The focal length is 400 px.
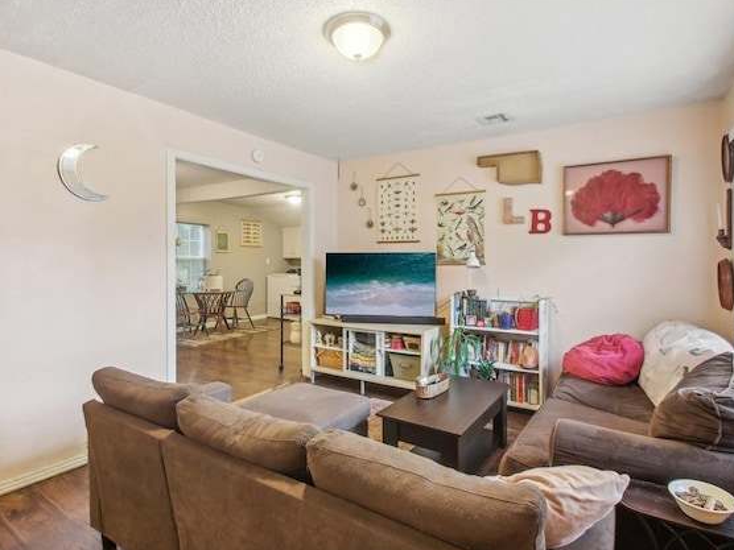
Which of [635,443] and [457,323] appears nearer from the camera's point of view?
[635,443]

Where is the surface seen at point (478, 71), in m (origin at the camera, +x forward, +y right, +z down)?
(2.32, 0.65, -1.18)

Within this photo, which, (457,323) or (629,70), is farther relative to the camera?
(457,323)

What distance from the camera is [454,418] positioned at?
2.08 m

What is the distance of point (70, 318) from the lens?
94.2 inches

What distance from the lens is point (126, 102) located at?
8.61 ft

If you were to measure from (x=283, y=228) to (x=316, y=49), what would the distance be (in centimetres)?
710

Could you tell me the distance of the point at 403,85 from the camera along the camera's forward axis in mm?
2496

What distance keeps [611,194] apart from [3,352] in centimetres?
408

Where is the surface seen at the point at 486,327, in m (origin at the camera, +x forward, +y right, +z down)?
(3.39, 1.01, 0.44)

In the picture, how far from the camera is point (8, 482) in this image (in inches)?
85.4

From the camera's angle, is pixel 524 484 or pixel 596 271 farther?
pixel 596 271

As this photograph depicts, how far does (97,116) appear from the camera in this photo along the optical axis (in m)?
2.49

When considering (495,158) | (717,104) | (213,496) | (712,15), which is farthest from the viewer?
(495,158)

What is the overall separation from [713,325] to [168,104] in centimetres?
414

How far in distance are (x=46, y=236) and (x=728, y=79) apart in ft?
13.5

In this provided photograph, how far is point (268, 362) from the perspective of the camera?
481cm

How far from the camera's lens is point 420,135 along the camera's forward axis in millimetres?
3532

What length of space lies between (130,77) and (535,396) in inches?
142

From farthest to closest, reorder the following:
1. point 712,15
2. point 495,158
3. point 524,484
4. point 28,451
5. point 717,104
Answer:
point 495,158 > point 717,104 > point 28,451 > point 712,15 > point 524,484

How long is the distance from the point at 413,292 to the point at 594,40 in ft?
7.69

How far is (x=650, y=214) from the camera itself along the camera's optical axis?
9.78 ft

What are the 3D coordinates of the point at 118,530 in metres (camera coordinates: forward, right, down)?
(1.60, -0.98, 1.01)
